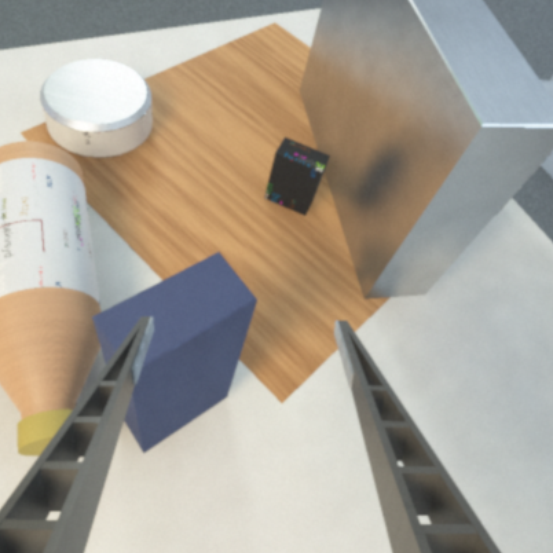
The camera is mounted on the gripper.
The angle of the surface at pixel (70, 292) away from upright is 52 deg.
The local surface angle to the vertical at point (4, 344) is 50 deg.
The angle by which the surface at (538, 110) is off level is 0 deg.
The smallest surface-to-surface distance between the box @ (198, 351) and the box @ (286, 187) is 0.147m.
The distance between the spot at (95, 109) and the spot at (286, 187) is 0.158m.
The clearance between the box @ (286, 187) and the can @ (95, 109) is 0.111m.
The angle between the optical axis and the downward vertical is 34 deg.
